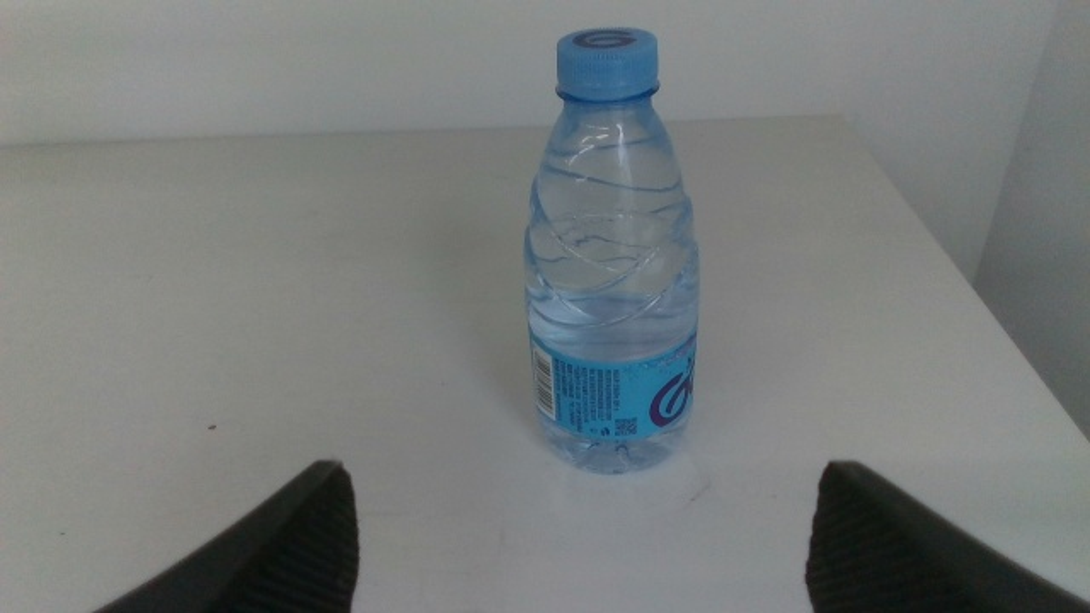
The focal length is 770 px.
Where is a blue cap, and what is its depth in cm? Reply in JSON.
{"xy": [607, 57], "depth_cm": 22.4}
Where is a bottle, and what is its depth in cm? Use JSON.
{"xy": [610, 240], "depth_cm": 25.0}
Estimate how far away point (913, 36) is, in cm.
57.6
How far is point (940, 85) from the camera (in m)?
0.59
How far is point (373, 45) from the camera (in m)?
0.58
